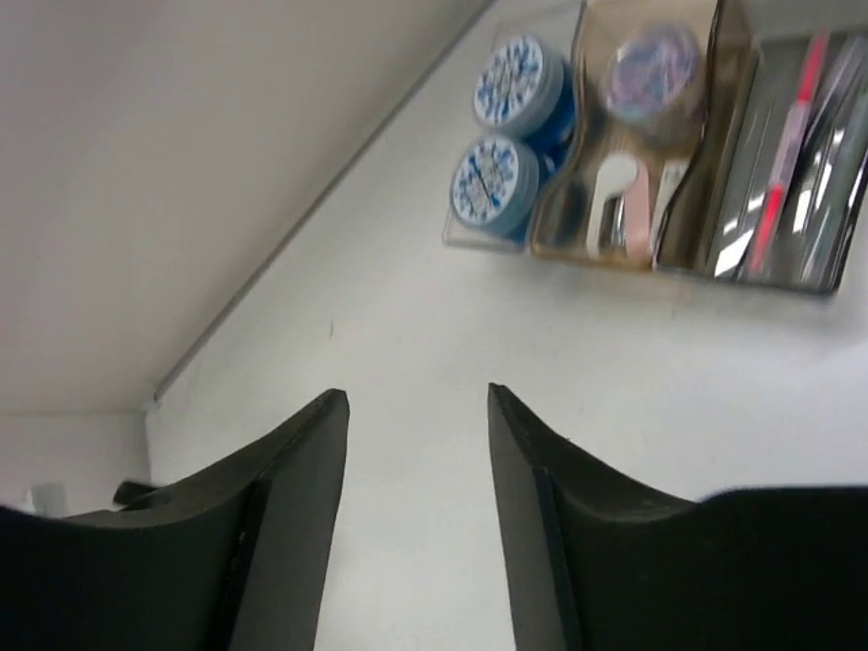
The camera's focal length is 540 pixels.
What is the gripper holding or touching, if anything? Nothing, it's empty
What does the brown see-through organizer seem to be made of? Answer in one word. Plastic
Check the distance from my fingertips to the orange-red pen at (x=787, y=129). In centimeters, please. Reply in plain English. Looks like 28.6 centimeters.
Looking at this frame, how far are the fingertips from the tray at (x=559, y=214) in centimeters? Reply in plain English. 22.3 centimeters away.
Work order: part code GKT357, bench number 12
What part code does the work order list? GKT357
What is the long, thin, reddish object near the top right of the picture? It looks like a pen lying in a compartment.
